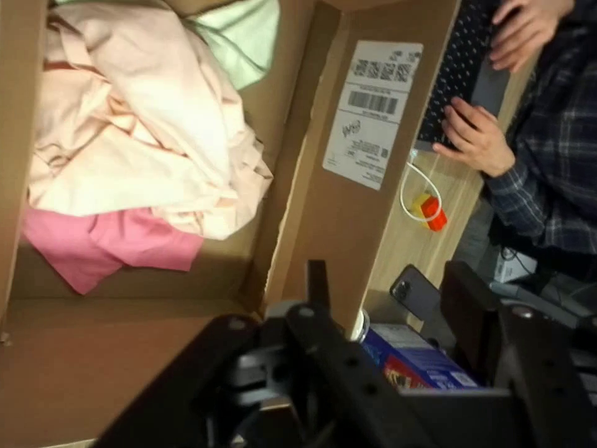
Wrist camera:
point (400,324) camera depth: 92.5 centimetres
the crumpled peach cloth at (153,124) depth value: 50.2 centimetres
phone pixel: (416,293)
pale green cloth pixel: (244,40)
pink cloth (x, y): (116,242)
